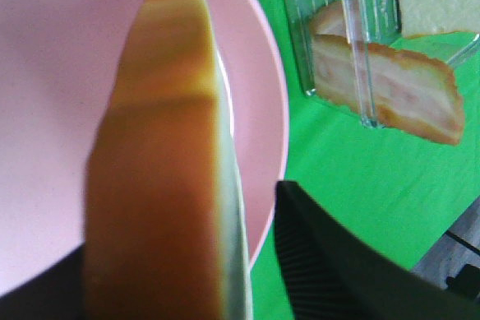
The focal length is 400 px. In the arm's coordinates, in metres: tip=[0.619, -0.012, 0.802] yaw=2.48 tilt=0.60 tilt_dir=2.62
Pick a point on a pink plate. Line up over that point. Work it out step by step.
Pink plate: at (48, 1)
Going straight down, the gripper lands at: (122, 139)
Offset right in the picture ≈ -0.025 m
Offset up in the picture ≈ 0.058 m
Picture right, in the arm's axes = (cos(yaw), sin(yaw)) = (cos(2.48), sin(2.48)) = (-0.789, 0.614)
Picture up, in the arm's axes = (-sin(yaw), cos(yaw)) = (-0.614, -0.789)
Move = offset right × picture right + offset up × picture up = -0.025 × (-0.789, 0.614) + 0.058 × (-0.614, -0.789) = (-0.016, -0.061) m
New position = tip + move = (0.619, -0.012) + (-0.016, -0.061) = (0.603, -0.073) m
Length of the move = √((-0.016)² + (-0.061)²) = 0.063 m
Lined up already (within 0.02 m)? 0.063 ≥ 0.02, so no
